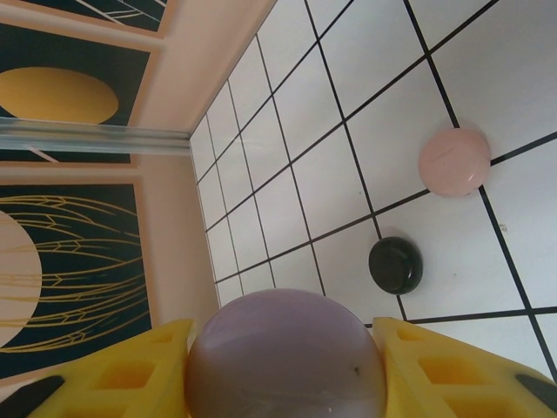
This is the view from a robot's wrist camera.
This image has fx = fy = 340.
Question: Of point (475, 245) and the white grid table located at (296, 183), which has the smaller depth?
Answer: point (475, 245)

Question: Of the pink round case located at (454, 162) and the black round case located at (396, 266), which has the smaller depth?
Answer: pink round case

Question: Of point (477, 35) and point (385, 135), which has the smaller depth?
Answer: point (477, 35)

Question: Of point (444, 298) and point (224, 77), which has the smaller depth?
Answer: point (444, 298)

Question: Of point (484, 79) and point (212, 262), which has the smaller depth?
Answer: point (484, 79)

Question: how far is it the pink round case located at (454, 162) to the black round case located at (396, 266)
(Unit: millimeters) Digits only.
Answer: 95

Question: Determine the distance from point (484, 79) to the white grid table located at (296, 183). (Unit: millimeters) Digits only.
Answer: 229

